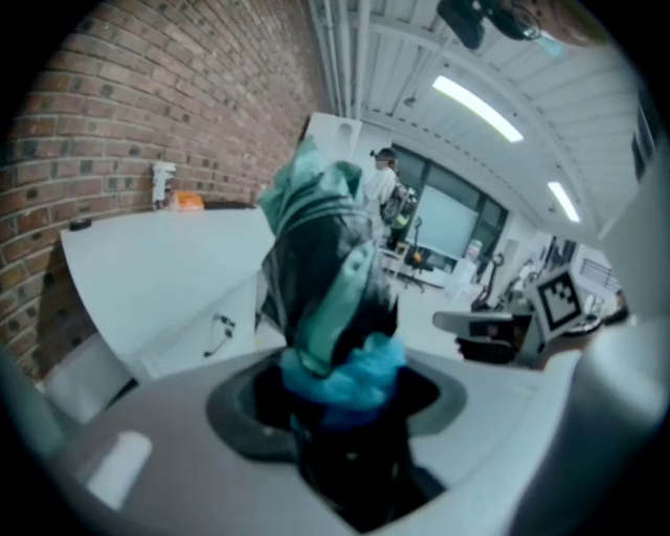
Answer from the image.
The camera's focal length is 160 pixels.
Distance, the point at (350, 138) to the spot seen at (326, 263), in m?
approx. 1.90 m
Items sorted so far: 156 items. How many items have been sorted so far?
A total of 156 items have been sorted so far.
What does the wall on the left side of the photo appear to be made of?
Brick
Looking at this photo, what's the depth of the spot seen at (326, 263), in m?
approx. 0.08 m
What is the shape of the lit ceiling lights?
Long and narrow strips
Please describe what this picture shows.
The picture shows a wide-angle view of an indoor workspace, with a bundle of dark and green crumpled material in the foreground, a white table beside a wall on the left, and a person standing in the background.
